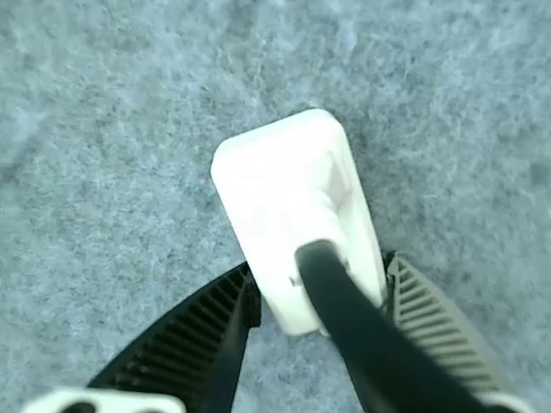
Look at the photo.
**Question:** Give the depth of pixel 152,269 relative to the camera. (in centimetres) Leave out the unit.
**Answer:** 12.5

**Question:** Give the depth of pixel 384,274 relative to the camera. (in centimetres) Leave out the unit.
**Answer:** 11.4

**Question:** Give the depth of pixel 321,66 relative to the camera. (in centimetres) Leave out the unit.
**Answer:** 10.0

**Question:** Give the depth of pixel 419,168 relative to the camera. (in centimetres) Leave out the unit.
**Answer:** 10.9

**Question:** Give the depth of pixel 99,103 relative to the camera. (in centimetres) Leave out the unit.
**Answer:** 10.7

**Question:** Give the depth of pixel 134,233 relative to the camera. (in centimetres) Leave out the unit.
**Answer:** 12.1

